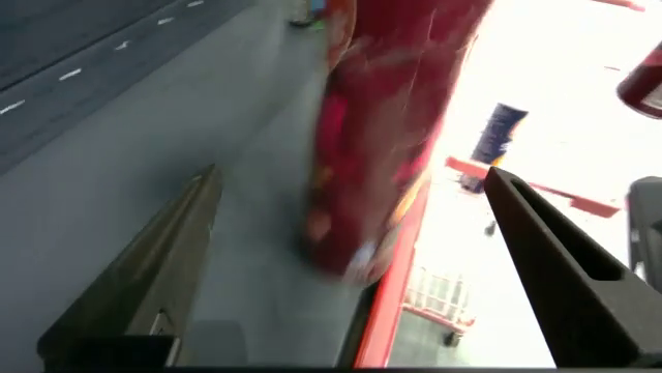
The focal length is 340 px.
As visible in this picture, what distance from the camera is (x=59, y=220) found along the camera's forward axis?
23.8 cm

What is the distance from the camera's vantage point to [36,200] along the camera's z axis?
0.248 meters

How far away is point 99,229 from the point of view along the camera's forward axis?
23.5 cm

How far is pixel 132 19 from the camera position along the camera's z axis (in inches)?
13.01

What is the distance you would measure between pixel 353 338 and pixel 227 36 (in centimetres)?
41.4

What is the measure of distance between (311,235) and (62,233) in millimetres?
176

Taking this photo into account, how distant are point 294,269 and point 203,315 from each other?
0.061 meters

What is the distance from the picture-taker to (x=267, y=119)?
0.324m

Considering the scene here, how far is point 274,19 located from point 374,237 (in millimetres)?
424

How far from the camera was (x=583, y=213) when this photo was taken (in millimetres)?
637

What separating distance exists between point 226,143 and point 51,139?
0.149 metres

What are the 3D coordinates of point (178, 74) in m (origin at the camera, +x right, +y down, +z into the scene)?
(-0.169, -0.136, 0.375)

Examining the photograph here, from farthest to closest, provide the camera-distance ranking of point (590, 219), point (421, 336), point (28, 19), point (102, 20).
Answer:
point (421, 336), point (590, 219), point (102, 20), point (28, 19)

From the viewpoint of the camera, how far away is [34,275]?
211mm

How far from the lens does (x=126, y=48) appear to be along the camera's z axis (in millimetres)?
333

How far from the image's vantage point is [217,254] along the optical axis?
227mm

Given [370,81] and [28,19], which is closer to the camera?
[370,81]

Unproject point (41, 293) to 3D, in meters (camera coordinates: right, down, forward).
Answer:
(-0.174, 0.059, 0.203)

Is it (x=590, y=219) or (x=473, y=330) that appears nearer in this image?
(x=590, y=219)

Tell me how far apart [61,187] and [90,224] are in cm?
5.1

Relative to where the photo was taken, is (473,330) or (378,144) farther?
(473,330)

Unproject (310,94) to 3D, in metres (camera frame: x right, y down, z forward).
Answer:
(-0.020, -0.107, 0.356)

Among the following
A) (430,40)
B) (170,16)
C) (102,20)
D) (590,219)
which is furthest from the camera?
(590,219)
